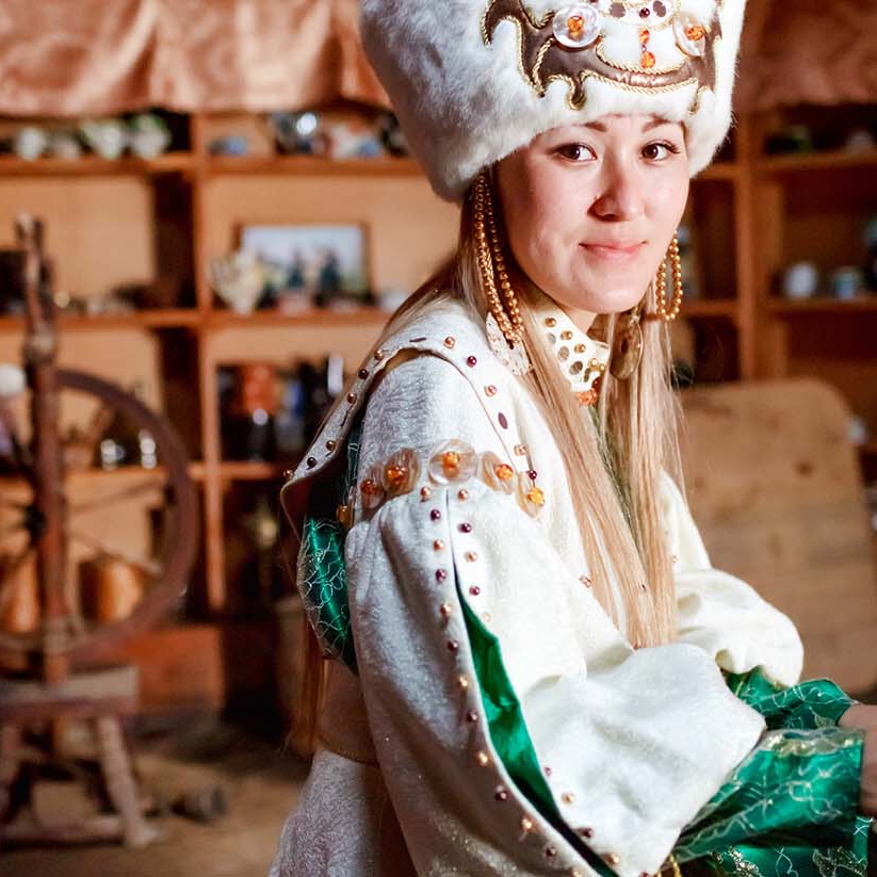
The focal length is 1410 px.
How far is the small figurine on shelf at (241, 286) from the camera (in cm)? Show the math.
Opposite edges: (239, 249), (239, 315)
Actual span ≈ 20.6 cm
Span in the image = 315 − 249 = 66 px
Distance = focal length × actual span / span in the image = 1410 × 20.6 / 66 = 440.1 cm
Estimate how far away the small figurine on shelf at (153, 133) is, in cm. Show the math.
Opposite edges: (150, 112), (150, 160)
Actual span ≈ 14.5 cm
Span in the image = 160 − 112 = 48 px
Distance = focal length × actual span / span in the image = 1410 × 14.5 / 48 = 425.9 cm
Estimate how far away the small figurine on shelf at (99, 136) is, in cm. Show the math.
Opposite edges: (77, 135), (126, 135)
Actual span ≈ 15.0 cm
Span in the image = 126 − 77 = 49 px
Distance = focal length × actual span / span in the image = 1410 × 15.0 / 49 = 431.6 cm
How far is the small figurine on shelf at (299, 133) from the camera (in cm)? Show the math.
Opposite edges: (269, 125), (321, 125)
Actual span ≈ 16.3 cm
Span in the image = 321 − 269 = 52 px
Distance = focal length × actual span / span in the image = 1410 × 16.3 / 52 = 442.0 cm
